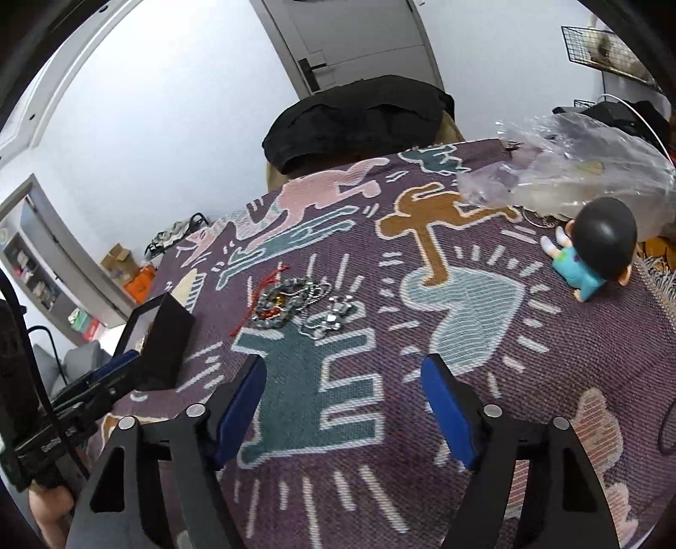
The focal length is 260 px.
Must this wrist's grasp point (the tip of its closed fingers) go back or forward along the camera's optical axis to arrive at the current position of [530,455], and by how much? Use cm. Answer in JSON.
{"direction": "back", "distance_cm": 7.4}

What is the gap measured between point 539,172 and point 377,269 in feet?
0.641

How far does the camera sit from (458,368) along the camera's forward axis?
169 millimetres

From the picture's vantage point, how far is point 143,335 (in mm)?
317

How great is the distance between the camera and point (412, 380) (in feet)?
0.581

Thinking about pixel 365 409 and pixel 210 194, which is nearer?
pixel 365 409

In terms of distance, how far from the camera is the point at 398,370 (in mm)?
187

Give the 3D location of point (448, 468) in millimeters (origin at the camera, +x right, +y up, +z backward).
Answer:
(66, -111, -125)

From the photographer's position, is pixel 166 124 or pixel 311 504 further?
pixel 166 124

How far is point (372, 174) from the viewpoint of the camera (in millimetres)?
413

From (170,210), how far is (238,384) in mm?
2174

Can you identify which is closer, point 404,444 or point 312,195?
point 404,444

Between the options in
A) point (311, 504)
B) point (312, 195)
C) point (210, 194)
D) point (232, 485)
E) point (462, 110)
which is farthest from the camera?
point (210, 194)

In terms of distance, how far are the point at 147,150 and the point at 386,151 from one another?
1837 millimetres

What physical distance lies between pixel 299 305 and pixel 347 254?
8.3 centimetres

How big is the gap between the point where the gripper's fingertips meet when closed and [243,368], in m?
0.052

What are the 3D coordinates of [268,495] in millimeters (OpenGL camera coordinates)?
(-56, -155, -146)

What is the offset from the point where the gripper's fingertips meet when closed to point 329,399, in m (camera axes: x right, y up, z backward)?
(-0.011, -0.048, -0.060)

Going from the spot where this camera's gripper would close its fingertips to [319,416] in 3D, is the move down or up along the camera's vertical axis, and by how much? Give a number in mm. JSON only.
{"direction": "down", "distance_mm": 60}

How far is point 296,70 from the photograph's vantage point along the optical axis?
3.615 feet

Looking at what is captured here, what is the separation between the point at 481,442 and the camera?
2.34 inches

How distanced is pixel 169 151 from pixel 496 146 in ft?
6.343

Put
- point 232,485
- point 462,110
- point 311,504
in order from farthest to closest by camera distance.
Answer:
point 462,110, point 232,485, point 311,504

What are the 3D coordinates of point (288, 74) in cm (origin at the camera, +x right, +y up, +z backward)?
(-31.6, 127.4, -111.9)

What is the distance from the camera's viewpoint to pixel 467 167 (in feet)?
1.117

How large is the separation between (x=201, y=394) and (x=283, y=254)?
0.694ft

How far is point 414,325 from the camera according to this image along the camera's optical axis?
0.682ft
